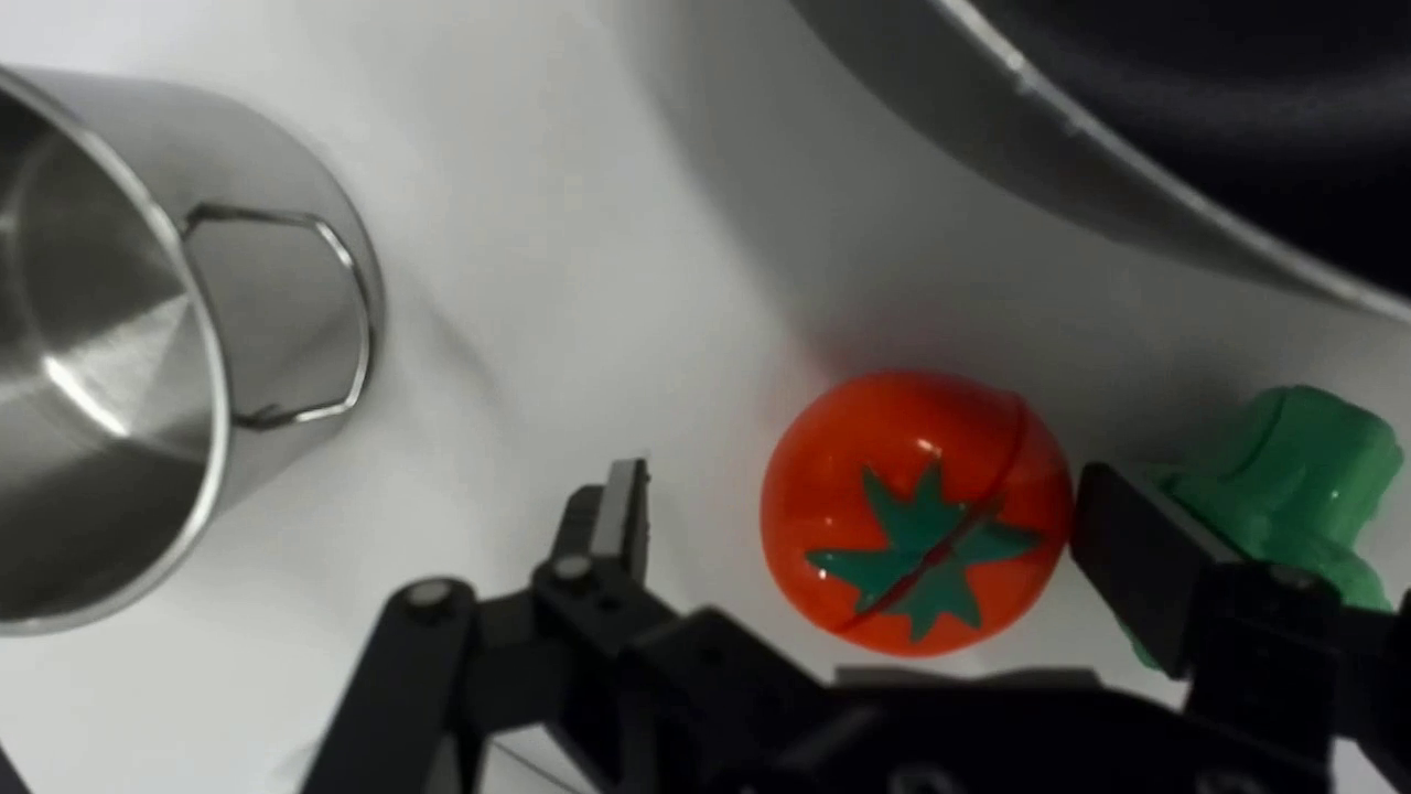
Depth of the glossy red-orange toy tomato from the viewer?
[A] 2.4 inches
[B] 3.7 inches
[C] 5.6 inches
C
Quick check: the glossy red-orange toy tomato wider than 1.2 inches?
[A] No
[B] Yes
B
